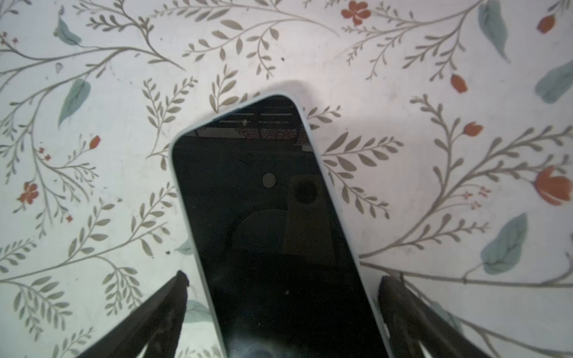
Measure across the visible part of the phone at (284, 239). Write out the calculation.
Real size ≈ 7.7 cm
Opposite edges: (199, 269), (339, 221)
Apparent size = √((339 − 199)² + (269 − 221)²) = 148 px
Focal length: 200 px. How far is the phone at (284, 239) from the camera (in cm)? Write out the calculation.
Distance from the camera = focal length × real size / apparent size = 200 × 7.7 / 148 = 10.4 cm
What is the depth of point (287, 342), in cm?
9.8
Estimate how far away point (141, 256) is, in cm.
11.7
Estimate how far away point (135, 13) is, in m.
0.135
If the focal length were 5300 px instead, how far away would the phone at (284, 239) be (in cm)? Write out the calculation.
Distance from the camera = focal length × real size / apparent size = 5300 × 7.7 / 148 = 275.7 cm
